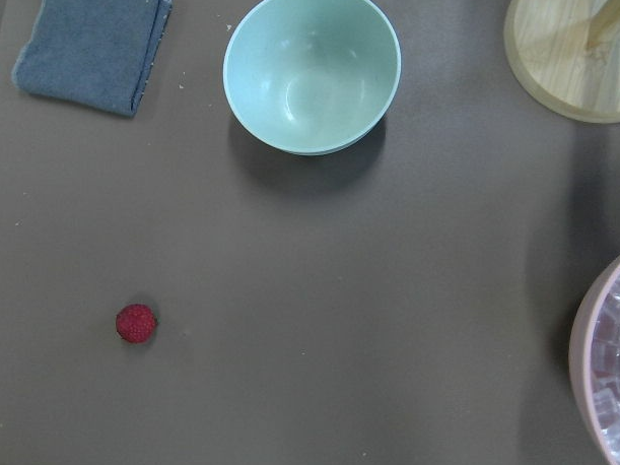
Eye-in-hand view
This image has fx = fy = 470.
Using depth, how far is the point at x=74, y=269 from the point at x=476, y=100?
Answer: Roughly 14.8 inches.
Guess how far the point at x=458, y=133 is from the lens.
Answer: Roughly 15.3 inches from the viewpoint.
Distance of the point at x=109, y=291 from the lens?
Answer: Looks like 16.1 inches.
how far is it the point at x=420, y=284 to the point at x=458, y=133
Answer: About 5.1 inches apart.
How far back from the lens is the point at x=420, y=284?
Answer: It's roughly 14.8 inches from the lens.
